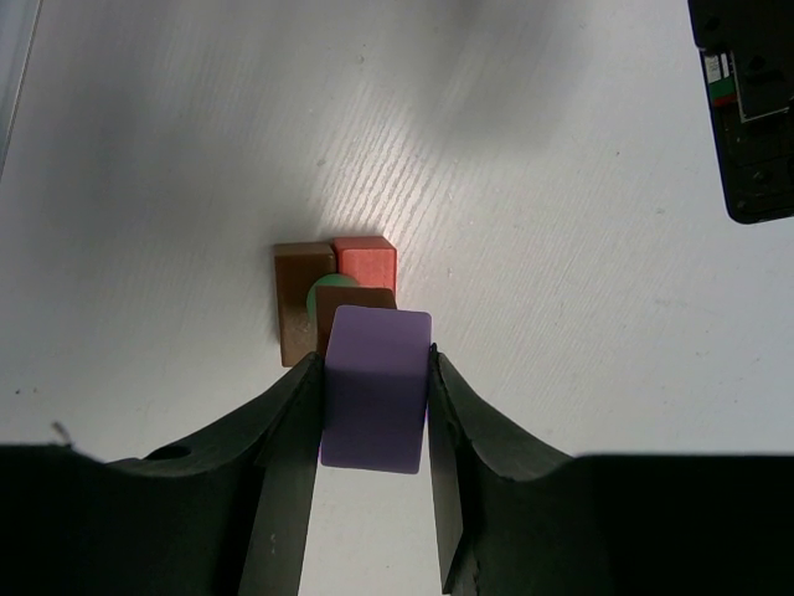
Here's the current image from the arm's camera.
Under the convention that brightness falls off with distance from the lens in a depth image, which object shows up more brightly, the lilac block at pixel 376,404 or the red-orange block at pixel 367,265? the lilac block
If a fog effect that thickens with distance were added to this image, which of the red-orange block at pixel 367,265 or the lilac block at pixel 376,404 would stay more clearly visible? the lilac block
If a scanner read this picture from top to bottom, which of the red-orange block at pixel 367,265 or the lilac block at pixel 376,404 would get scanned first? the red-orange block
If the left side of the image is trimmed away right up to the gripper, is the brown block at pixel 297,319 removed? yes
